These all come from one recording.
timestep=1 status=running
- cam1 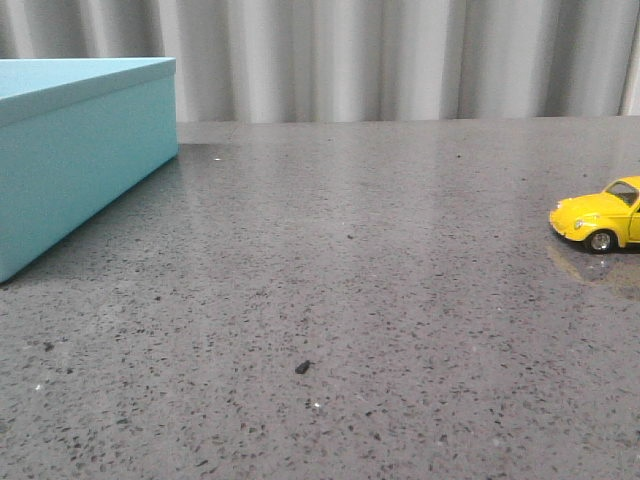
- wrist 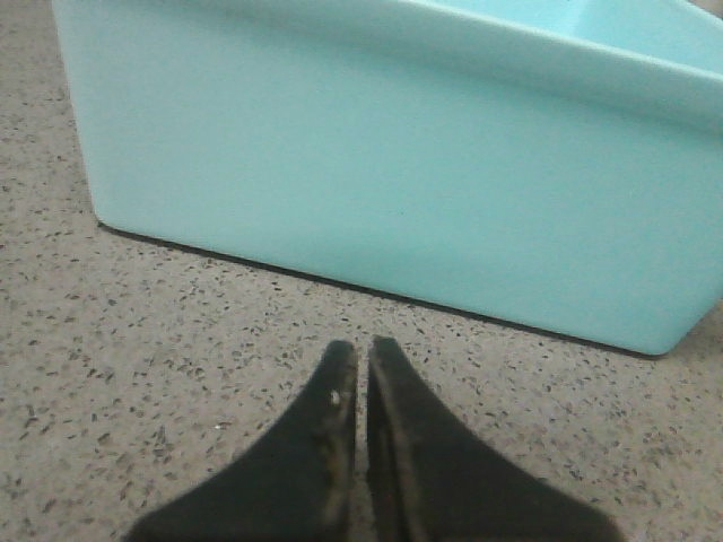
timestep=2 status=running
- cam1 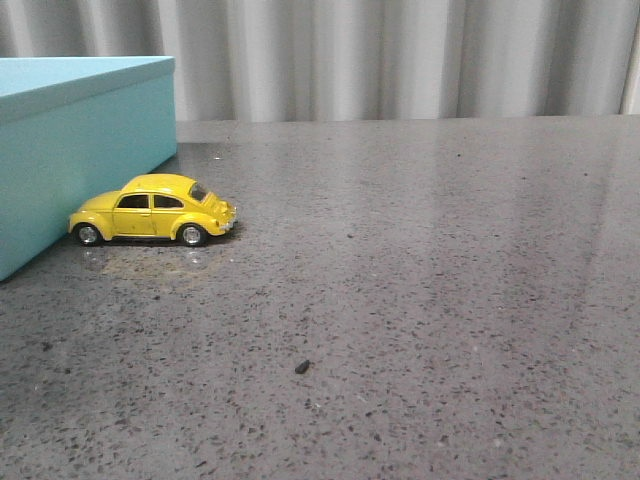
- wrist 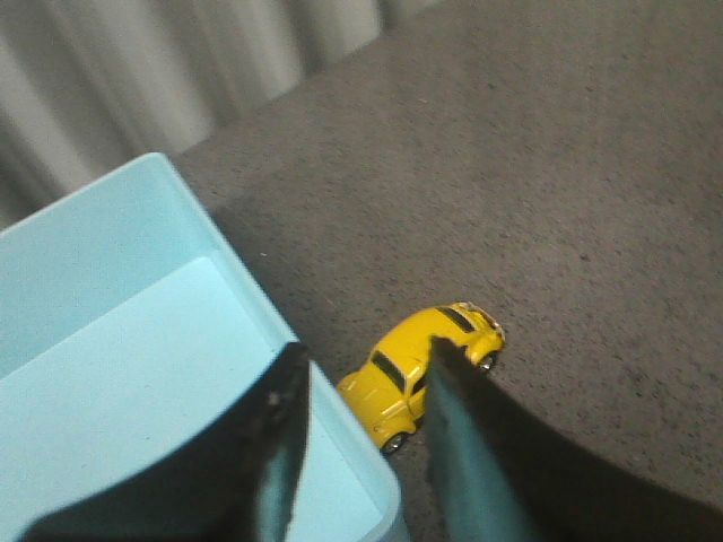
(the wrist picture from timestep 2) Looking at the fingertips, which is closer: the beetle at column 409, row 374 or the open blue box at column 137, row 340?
The beetle sits closer.
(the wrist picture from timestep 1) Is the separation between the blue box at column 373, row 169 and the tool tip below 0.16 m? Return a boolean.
true
